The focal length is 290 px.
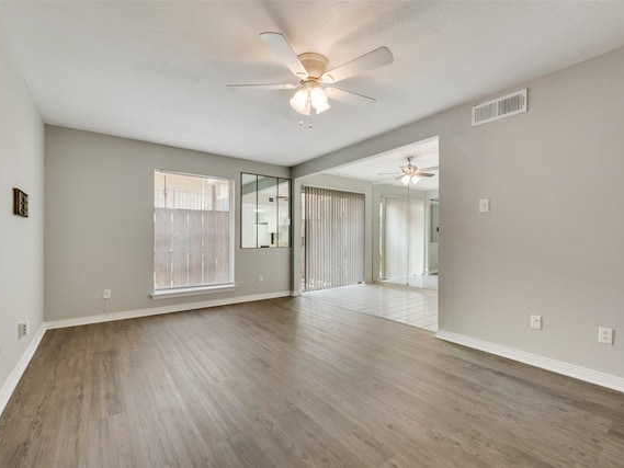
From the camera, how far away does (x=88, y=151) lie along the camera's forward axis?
12.7 ft

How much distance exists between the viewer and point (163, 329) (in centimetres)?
364

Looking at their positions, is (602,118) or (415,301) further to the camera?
(415,301)

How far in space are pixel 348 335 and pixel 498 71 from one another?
9.85ft

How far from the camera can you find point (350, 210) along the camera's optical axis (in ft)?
23.4

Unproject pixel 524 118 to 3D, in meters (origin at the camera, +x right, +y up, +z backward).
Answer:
(1.97, 1.07, -2.76)

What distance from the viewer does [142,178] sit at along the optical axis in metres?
4.28

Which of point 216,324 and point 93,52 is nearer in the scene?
point 93,52

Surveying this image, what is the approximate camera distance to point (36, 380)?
2.29 meters

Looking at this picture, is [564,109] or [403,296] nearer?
[564,109]

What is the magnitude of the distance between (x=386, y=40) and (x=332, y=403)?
2623mm

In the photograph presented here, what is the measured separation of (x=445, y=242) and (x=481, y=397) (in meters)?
1.66

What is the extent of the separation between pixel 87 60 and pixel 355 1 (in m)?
2.15

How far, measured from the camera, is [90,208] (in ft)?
12.7

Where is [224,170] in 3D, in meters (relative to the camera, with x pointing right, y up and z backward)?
(-1.55, 1.12, -5.06)

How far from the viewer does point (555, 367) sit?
8.43 ft

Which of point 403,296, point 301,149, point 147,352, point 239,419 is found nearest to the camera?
point 239,419

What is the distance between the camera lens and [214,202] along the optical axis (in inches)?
201

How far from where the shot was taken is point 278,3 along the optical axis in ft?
5.81

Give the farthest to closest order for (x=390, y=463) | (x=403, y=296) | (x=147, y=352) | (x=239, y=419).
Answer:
1. (x=403, y=296)
2. (x=147, y=352)
3. (x=239, y=419)
4. (x=390, y=463)

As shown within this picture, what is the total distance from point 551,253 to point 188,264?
470cm

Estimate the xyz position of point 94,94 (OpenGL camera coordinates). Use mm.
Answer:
(-2186, 1399, -2860)

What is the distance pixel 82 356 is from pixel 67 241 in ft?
5.74
